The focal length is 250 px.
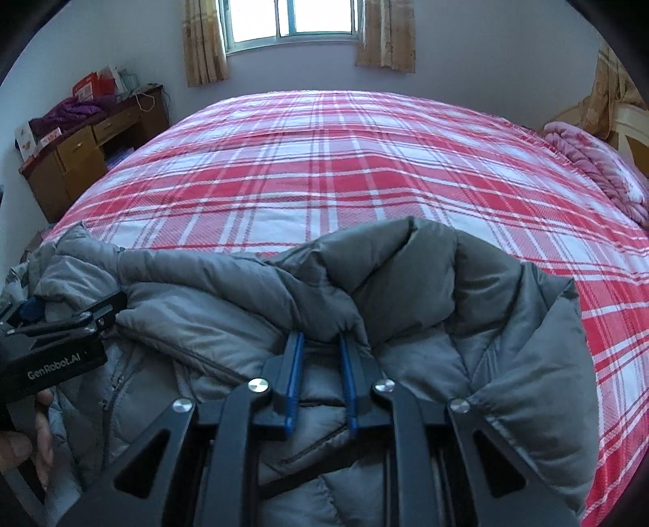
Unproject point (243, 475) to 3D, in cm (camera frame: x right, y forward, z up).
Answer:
(-1.7, 4.1, -4.6)

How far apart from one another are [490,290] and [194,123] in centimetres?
74.4

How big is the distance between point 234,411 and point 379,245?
0.314ft

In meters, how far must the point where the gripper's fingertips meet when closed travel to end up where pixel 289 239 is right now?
0.082

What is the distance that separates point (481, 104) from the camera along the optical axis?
1.194 m

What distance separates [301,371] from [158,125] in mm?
2145

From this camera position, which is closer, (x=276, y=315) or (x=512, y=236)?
(x=276, y=315)

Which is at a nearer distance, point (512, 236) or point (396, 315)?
point (396, 315)

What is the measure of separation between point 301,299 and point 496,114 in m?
2.148

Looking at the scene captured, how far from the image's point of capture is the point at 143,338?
106mm

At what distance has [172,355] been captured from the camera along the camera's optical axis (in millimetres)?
100

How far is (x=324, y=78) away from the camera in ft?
4.287

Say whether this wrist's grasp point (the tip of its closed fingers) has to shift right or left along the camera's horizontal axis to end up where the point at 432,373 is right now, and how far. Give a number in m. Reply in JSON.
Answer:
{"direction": "right", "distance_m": 0.050}

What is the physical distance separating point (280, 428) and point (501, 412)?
8.7 centimetres

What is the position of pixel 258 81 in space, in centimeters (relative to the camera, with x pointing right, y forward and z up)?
(-41.8, 132.8, 138.7)

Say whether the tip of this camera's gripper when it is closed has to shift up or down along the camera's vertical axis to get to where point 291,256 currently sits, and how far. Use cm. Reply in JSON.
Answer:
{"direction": "up", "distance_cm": 4.6}

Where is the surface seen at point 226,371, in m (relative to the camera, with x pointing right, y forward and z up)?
(-0.037, 0.092, -0.039)

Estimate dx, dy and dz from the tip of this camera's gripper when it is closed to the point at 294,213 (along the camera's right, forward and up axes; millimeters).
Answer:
(-20, 70, 88)

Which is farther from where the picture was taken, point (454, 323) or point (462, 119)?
point (462, 119)

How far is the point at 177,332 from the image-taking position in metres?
0.103

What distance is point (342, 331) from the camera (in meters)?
0.109

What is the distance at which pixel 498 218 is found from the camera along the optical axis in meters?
0.189

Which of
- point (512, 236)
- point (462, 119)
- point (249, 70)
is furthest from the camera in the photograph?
point (249, 70)

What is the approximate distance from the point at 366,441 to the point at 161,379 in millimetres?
94

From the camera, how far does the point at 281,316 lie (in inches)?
4.41

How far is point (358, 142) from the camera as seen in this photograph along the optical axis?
0.995 ft

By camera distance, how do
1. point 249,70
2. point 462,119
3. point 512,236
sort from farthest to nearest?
point 249,70, point 462,119, point 512,236
